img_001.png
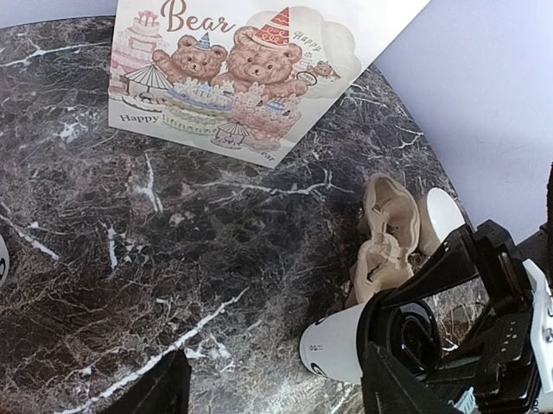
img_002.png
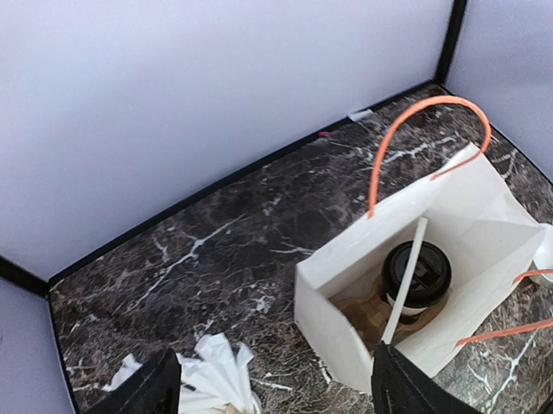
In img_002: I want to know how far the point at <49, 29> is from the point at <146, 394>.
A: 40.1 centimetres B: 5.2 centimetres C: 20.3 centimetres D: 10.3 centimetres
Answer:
A
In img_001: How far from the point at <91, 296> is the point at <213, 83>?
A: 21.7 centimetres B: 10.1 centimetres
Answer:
A
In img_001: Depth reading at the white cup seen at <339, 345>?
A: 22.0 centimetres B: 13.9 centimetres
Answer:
A
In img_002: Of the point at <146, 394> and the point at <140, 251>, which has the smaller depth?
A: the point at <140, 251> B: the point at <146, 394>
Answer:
B
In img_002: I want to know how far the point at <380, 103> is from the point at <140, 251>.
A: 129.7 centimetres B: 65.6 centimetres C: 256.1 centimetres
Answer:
B
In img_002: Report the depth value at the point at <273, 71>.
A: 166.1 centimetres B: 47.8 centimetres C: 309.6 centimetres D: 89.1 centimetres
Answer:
B
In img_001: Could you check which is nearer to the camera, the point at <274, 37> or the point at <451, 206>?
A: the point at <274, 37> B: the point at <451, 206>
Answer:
A
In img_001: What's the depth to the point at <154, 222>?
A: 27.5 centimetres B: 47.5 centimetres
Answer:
A
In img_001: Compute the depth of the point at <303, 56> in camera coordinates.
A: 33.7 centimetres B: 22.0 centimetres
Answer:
B
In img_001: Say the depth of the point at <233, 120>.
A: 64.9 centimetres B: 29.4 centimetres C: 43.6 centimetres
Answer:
B
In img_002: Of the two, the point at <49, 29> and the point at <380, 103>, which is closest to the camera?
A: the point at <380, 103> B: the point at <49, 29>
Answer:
B
